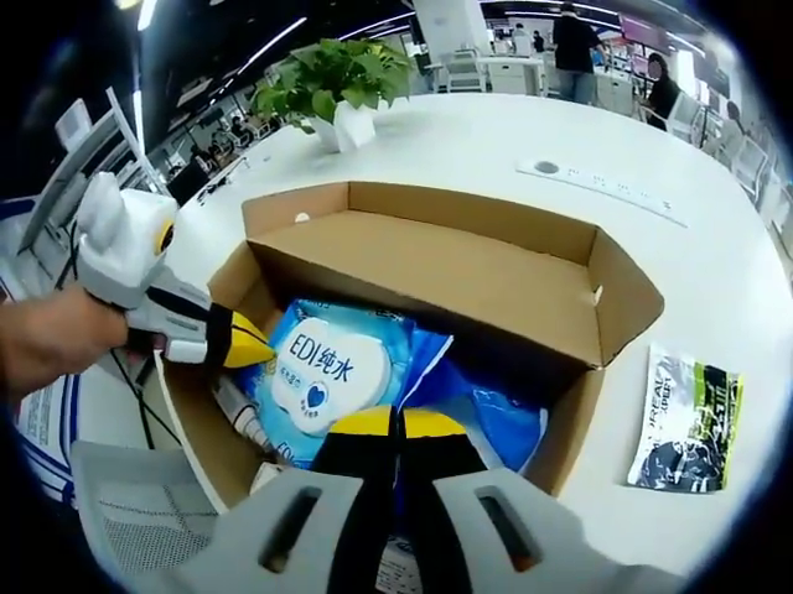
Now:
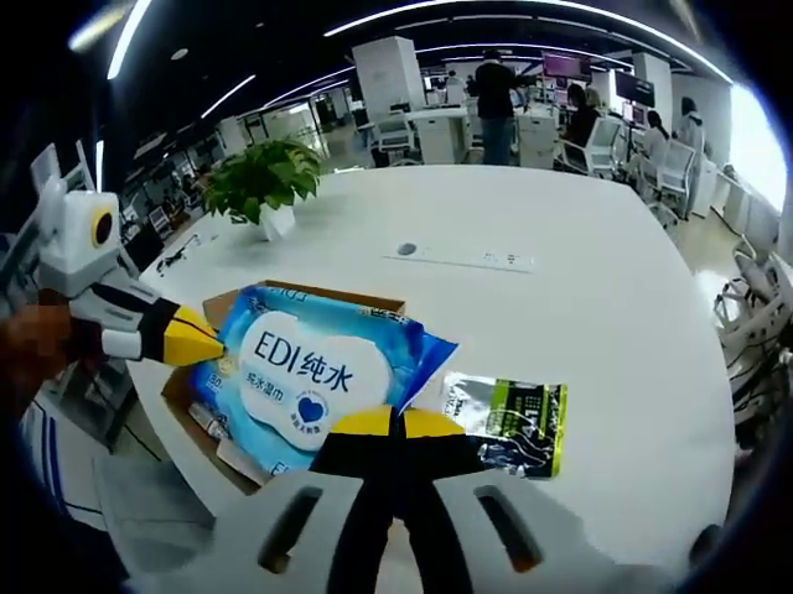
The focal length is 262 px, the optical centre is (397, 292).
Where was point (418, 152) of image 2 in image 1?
hidden
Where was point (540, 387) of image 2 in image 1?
[724, 375]
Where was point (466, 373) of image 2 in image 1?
[668, 347]
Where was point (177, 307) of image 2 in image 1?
moved
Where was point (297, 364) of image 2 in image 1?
moved
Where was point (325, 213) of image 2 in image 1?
[409, 129]
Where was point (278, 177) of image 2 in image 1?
[363, 69]
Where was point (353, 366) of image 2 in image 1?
moved
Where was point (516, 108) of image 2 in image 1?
[596, 65]
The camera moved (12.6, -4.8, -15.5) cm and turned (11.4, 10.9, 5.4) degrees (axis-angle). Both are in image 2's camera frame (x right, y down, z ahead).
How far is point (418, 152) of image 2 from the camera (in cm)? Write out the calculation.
Match in image 1: hidden, so can't triangulate
Estimated depth ≈ 297.8 cm
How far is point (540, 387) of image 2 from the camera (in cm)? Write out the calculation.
Match in image 1: (724, 375)
Lens distortion: too large to triangulate
Estimated depth ≈ 27.2 cm
